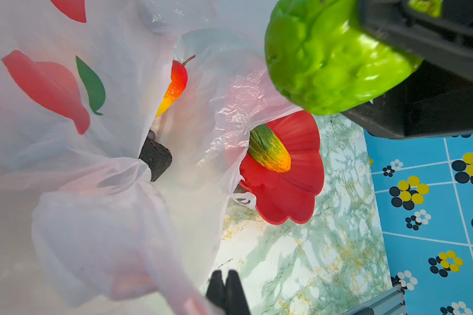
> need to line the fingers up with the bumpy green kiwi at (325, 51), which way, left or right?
right
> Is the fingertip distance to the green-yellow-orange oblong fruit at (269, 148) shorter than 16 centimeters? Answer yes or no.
no
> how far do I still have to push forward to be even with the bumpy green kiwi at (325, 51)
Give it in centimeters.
3.7 centimeters
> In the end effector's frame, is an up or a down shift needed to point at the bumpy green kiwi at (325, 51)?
up
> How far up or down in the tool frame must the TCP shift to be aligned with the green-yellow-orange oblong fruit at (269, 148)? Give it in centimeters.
down by 10.0 centimeters
